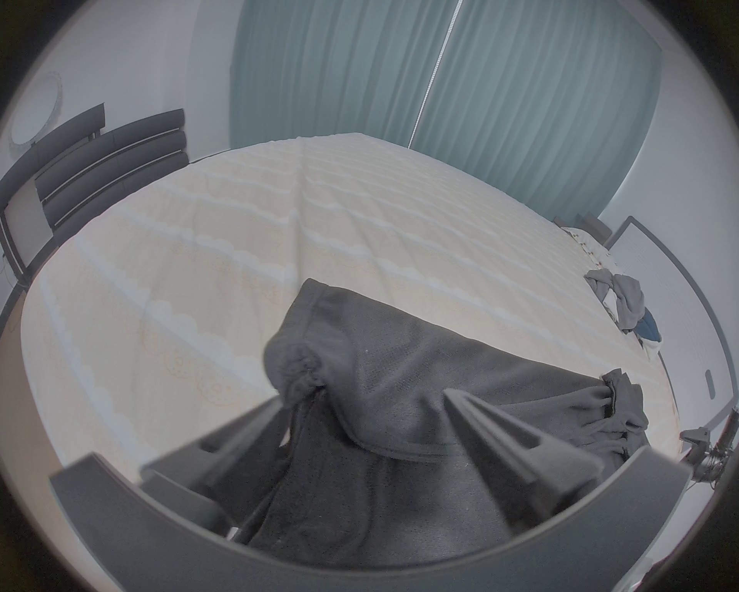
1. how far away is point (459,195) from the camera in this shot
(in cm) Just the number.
47.7
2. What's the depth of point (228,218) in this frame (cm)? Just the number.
18.3
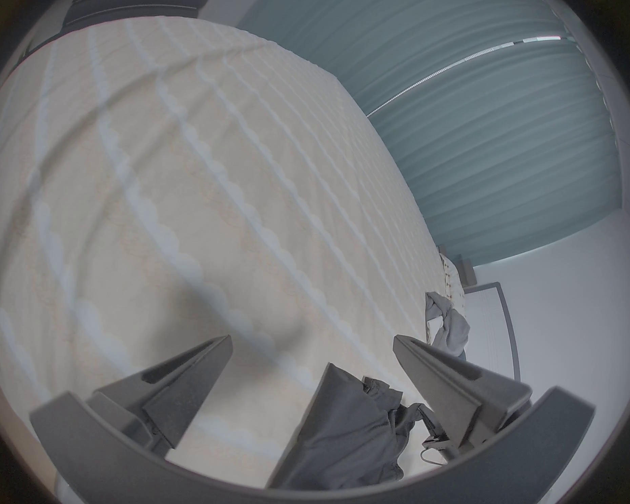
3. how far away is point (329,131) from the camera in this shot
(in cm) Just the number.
36.2
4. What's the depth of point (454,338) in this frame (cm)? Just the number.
43.8
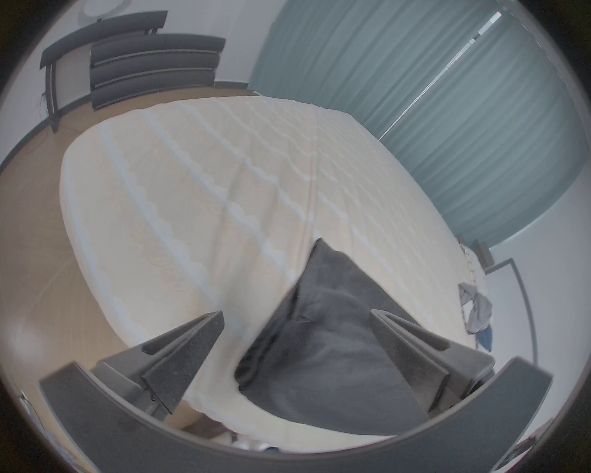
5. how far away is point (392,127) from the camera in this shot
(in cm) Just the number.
105.3
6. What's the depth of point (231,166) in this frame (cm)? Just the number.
19.9
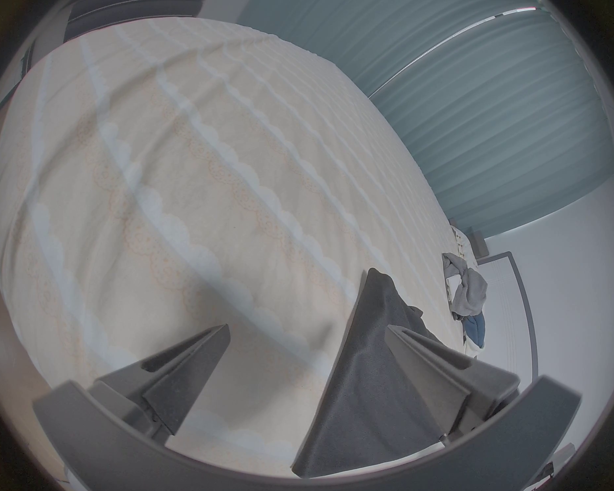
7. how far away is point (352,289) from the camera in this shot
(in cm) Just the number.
17.0
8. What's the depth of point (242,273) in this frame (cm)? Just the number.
10.9
